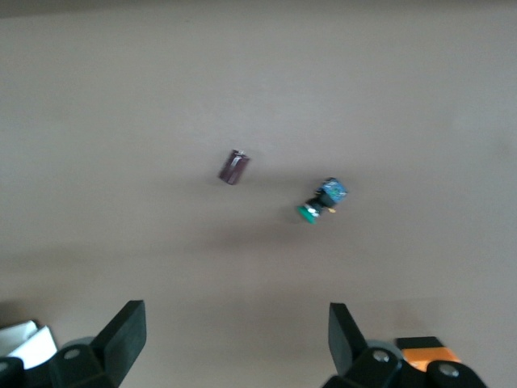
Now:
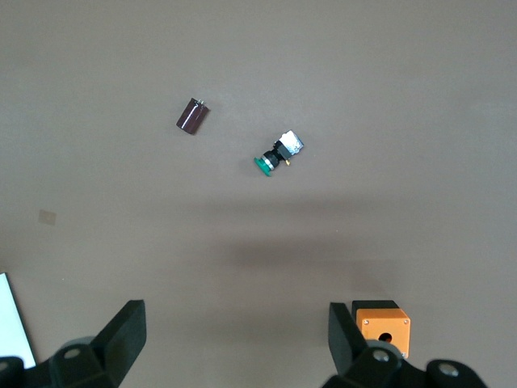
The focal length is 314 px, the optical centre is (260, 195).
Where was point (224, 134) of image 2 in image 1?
[264, 183]
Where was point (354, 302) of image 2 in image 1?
[397, 340]
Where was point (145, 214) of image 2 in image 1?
[187, 264]
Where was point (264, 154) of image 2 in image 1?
[307, 202]
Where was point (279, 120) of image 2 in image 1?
[320, 168]
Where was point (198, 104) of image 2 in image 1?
[238, 156]
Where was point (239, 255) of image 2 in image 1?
[282, 299]
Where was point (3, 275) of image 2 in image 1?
[46, 328]
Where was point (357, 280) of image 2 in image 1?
[399, 319]
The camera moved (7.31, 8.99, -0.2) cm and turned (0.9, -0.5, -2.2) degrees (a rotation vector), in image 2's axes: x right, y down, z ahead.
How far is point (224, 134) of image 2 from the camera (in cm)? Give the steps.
In image 1: (264, 183)
Lens distortion: small
Corrected for the turn = (264, 183) rotated by (-0.9, 0.5, 2.2) degrees = (267, 188)
Disparity in y = 188 − 134 = 54 px
Pixels from centre = 188 − 195 = -7 px
Depth = (focal length × move down − pixels from centre × move ahead) / disparity = (314 × 8.99 − (-7) × (-0.2)) / 54 = (2822.86 − 1.4) / 54 = 2821.46 / 54 = 52.2 cm
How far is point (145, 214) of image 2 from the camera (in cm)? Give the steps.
In image 1: (187, 264)
Lens distortion: small
Corrected for the turn = (187, 264) rotated by (-0.9, 0.5, 2.2) degrees = (187, 266)
Disparity in y = 266 − 214 = 52 px
Pixels from centre = 266 − 195 = 71 px
Depth = (focal length × move down − pixels from centre × move ahead) / disparity = (314 × 8.99 − 71 × (-0.2)) / 52 = (2822.86 − (-14.2)) / 52 = 2837.06 / 52 = 54.6 cm
